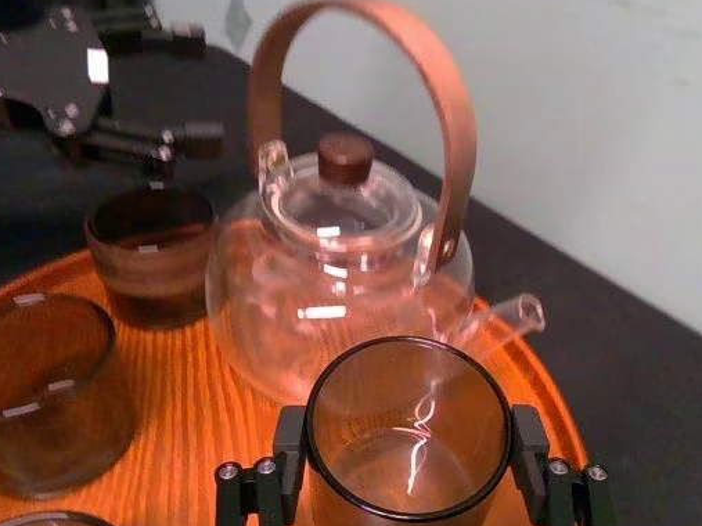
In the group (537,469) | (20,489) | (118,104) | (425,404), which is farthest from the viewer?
(118,104)

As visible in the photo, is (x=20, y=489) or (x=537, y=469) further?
(x=20, y=489)

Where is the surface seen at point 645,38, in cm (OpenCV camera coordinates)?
(18.5, -14.1, 32.6)

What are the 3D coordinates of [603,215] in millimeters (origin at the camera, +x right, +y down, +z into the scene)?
(187, -35, 391)

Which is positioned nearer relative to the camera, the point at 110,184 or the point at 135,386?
the point at 135,386

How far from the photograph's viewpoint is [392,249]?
251mm

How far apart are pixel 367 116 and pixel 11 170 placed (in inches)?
12.75

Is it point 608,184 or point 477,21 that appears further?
point 477,21

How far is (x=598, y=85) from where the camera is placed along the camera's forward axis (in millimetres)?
361

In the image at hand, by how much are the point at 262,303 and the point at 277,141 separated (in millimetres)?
95

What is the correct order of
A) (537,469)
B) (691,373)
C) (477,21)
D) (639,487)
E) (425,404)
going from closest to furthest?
1. (537,469)
2. (425,404)
3. (639,487)
4. (691,373)
5. (477,21)

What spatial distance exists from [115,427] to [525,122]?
0.35m

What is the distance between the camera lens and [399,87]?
519 mm

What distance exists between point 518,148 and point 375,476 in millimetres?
318

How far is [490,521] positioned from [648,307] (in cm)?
21.4

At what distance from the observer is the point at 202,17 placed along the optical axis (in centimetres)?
80.0

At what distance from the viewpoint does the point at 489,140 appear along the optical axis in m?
0.45

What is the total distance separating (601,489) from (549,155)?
31.5 centimetres

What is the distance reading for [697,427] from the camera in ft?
0.95

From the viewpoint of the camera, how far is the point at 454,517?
157mm

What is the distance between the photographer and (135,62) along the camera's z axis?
2.272 ft

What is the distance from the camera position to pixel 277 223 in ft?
0.85

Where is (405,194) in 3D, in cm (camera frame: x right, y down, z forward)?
(2.7, -3.5, 27.4)
